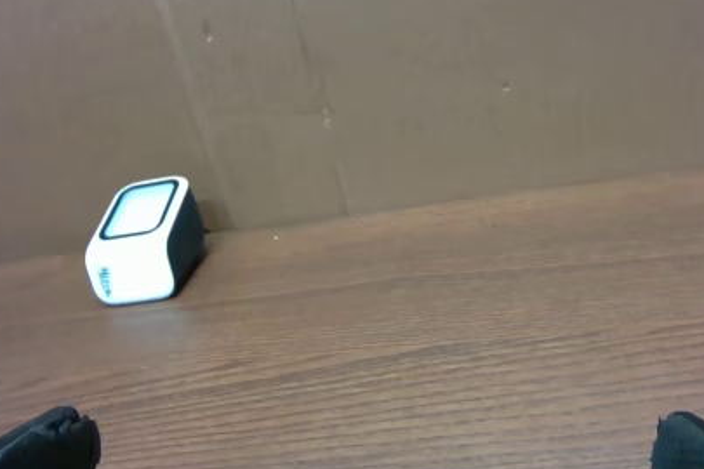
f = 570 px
How wide do my fingers need to spread to hold the white barcode scanner, in m? A rough figure will do.
Answer: Approx. 0.12m.
